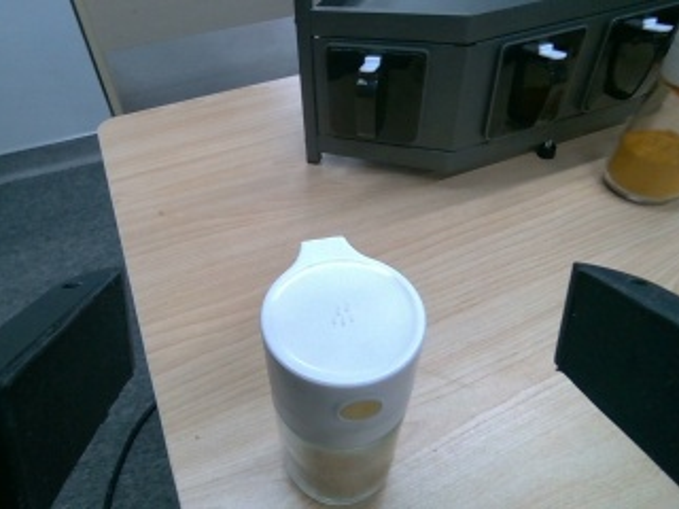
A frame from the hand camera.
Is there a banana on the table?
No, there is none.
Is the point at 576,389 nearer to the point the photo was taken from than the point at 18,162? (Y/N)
Y
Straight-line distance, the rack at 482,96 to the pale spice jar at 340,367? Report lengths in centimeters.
37.3 cm
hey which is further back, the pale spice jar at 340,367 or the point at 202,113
The point at 202,113
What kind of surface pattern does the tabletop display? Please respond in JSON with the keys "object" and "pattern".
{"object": "tabletop", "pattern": "light wood grain"}
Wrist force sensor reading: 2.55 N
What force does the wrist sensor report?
2.55 N
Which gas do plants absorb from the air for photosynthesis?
Plants absorb carbon dioxide from the air for photosynthesis.
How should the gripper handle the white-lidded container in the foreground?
Grip its sides gently and keep it upright.
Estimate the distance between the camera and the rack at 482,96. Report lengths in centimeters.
47.3 cm
